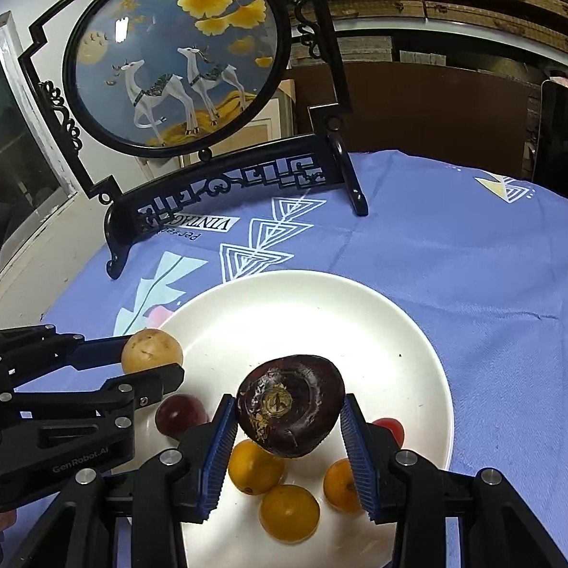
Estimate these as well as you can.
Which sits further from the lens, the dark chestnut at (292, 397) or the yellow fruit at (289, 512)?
yellow fruit
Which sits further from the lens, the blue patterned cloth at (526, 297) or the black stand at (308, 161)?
black stand
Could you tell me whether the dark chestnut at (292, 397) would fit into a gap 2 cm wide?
No
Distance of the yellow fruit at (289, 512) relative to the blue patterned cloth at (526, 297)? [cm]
27.4
